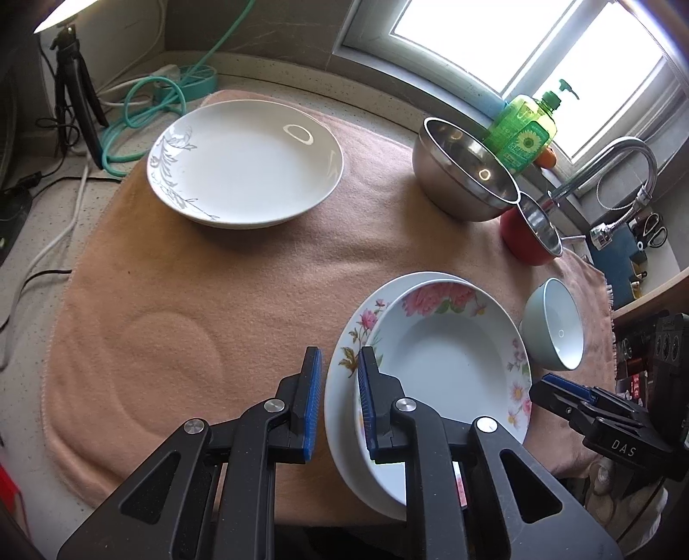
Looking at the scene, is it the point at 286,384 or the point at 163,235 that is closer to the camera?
the point at 286,384

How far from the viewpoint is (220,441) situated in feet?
0.211

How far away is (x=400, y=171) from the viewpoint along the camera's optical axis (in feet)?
0.978

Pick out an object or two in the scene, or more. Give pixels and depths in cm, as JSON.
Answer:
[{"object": "cloth", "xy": [180, 280], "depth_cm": 17.0}, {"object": "white plate", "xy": [245, 162], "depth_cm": 22.5}]

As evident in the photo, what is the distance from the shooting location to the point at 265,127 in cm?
24.3

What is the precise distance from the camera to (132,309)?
5.84 inches

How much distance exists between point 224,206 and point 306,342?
0.128 m

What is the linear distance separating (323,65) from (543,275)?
0.515m

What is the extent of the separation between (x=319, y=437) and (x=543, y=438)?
0.957ft

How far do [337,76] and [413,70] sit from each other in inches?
7.27

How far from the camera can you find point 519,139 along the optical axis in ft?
1.025

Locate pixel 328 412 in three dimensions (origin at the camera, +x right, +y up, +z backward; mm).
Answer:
(-7, -73, -142)

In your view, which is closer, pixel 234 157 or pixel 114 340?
pixel 114 340

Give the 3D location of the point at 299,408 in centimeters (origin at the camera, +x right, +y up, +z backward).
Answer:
(-1.3, -3.8, -7.7)

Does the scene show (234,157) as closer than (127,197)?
No

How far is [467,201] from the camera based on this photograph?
237mm

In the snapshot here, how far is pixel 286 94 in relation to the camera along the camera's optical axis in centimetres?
36.4

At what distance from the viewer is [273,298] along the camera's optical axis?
18.8cm
